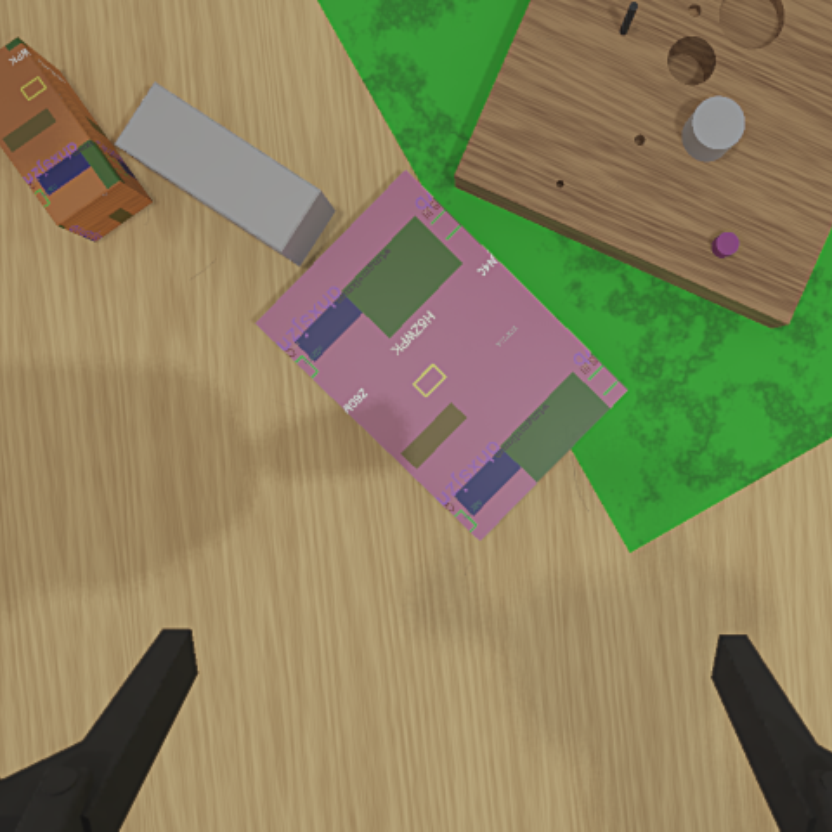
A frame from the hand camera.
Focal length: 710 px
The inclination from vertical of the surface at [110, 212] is 0 deg.
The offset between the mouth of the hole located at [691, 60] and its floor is 2.0cm.
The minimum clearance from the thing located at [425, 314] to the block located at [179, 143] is 0.9cm.
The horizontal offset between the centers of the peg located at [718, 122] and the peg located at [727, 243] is 6.1cm.
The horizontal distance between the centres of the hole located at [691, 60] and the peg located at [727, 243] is 10.3cm.
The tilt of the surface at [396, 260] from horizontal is 0 deg.
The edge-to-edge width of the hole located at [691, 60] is 2.7cm.
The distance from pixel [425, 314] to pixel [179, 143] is 15.4cm.
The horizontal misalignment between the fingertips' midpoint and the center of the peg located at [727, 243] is 19.8cm.
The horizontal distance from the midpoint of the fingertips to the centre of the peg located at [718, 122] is 23.9cm.
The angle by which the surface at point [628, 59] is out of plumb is 90 deg.
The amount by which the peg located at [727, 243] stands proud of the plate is 0.9cm.
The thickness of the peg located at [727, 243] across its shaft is 1.2cm.
